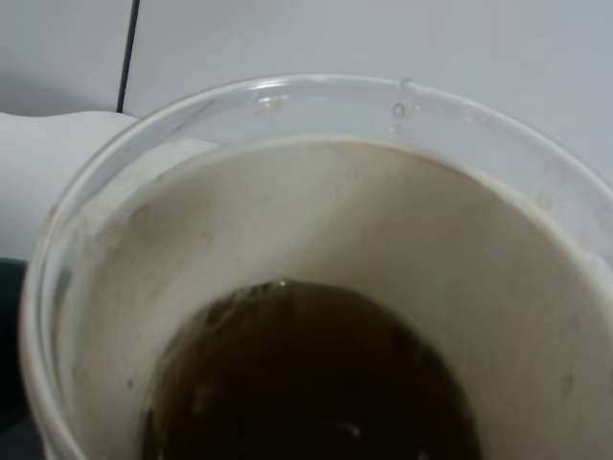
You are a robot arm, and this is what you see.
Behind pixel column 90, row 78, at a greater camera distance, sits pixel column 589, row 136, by 6.9 centimeters.
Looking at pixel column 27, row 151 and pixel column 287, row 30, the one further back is pixel column 287, row 30.
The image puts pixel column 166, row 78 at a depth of 39.8 centimeters.
